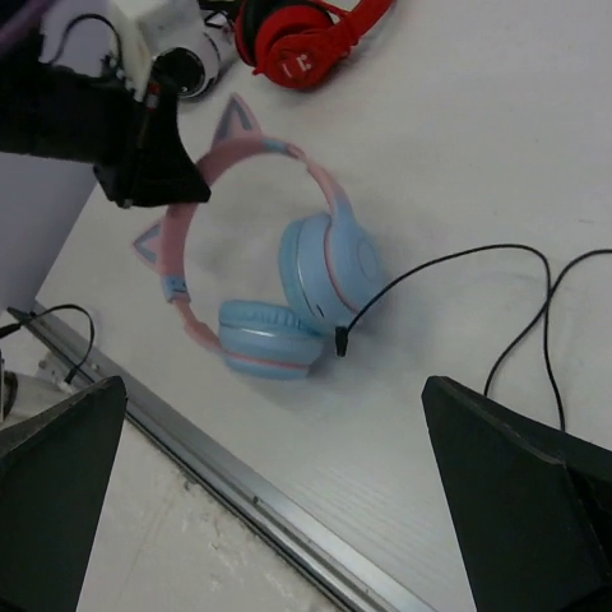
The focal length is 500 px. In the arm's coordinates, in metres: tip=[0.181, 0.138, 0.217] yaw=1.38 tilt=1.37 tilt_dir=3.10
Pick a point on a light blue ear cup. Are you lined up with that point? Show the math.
Light blue ear cup: pixel (268, 343)
Spot straight below the gripper: (486, 479)
Offset right in the image: about -0.110 m
Offset up in the image: about 0.093 m
Image right, in the arm's axes = (cos(yaw), sin(yaw)) = (cos(1.38), sin(1.38)) = (0.190, 0.982)
Image up, in the arm's axes = (-sin(yaw), cos(yaw)) = (-0.982, 0.190)
Move = offset right * image right + offset up * image up = -0.110 * (0.190, 0.982) + 0.093 * (-0.982, 0.190) = (-0.112, -0.090) m
Goal = tip + move = (0.181, 0.138) + (-0.112, -0.090) = (0.069, 0.048) m
Length of the move = sqrt((-0.112)^2 + (-0.090)^2) = 0.144 m
Lined up (within 0.02 m)? 0.144 >= 0.02, so no
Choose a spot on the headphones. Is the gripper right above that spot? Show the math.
Headphones: pixel (330, 268)
Spot straight below the gripper: (486, 479)
Offset right in the image: about -0.049 m
Offset up in the image: about 0.125 m
Image right, in the arm's axes = (cos(yaw), sin(yaw)) = (cos(1.38), sin(1.38)) = (0.190, 0.982)
Image up, in the arm's axes = (-sin(yaw), cos(yaw)) = (-0.982, 0.190)
Move = offset right * image right + offset up * image up = -0.049 * (0.190, 0.982) + 0.125 * (-0.982, 0.190) = (-0.132, -0.024) m
Goal = tip + move = (0.181, 0.138) + (-0.132, -0.024) = (0.049, 0.114) m
Length of the move = sqrt((-0.132)^2 + (-0.024)^2) = 0.134 m
Lined up (within 0.02 m)? 0.134 >= 0.02, so no
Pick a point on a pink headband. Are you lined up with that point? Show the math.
Pink headband: pixel (240, 140)
Spot straight below the gripper: (486, 479)
Offset right in the image: about -0.122 m
Offset up in the image: about 0.277 m
Image right, in the arm's axes = (cos(yaw), sin(yaw)) = (cos(1.38), sin(1.38)) = (0.190, 0.982)
Image up, in the arm's axes = (-sin(yaw), cos(yaw)) = (-0.982, 0.190)
Move = offset right * image right + offset up * image up = -0.122 * (0.190, 0.982) + 0.277 * (-0.982, 0.190) = (-0.295, -0.067) m
Goal = tip + move = (0.181, 0.138) + (-0.295, -0.067) = (-0.114, 0.071) m
Length of the move = sqrt((-0.295)^2 + (-0.067)^2) = 0.303 m
Lined up (within 0.02 m)? 0.303 >= 0.02, so no
